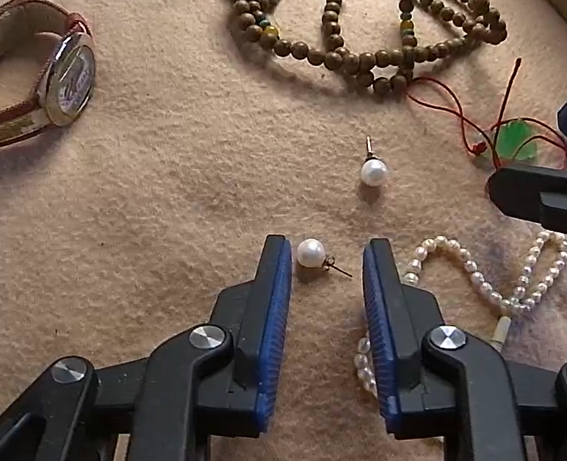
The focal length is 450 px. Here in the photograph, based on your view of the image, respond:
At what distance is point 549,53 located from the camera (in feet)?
0.611

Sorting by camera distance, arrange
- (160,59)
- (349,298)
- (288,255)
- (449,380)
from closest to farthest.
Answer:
(449,380)
(288,255)
(349,298)
(160,59)

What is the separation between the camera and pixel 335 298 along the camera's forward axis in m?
0.135

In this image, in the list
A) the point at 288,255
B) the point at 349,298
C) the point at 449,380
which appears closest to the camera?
the point at 449,380

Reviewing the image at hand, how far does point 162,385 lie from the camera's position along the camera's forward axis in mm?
70

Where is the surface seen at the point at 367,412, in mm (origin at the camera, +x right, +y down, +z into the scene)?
(23, 55, 125)

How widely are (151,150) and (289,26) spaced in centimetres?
7.7

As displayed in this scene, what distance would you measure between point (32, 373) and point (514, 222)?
168mm

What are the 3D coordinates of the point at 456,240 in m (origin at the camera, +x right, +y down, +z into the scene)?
(0.058, 0.005, 0.146)

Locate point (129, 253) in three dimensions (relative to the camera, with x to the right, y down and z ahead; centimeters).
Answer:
(-4.6, 0.8, 13.2)

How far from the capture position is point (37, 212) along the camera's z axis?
131 mm

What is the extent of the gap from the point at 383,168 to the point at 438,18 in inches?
3.67

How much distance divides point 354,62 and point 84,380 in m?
0.137

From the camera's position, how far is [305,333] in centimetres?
13.1

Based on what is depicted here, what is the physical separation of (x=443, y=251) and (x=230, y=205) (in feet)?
0.233

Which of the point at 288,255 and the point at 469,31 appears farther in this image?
the point at 469,31

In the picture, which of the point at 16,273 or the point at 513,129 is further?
the point at 513,129

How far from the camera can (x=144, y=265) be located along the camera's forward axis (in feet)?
0.431

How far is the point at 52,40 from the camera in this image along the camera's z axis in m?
0.153

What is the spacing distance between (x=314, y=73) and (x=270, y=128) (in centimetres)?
3.1

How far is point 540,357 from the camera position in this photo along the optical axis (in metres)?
0.135

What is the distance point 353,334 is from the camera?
0.433ft

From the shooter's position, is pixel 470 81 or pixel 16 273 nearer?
pixel 16 273
